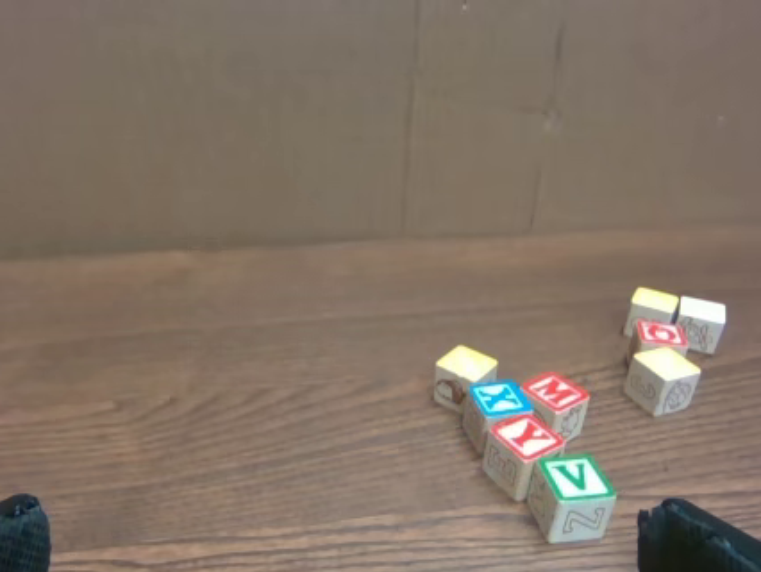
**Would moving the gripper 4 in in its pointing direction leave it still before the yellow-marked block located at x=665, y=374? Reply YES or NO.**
YES.

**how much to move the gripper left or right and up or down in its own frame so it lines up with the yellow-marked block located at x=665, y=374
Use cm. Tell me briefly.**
You'd move 20.2 cm right and 11.6 cm down.

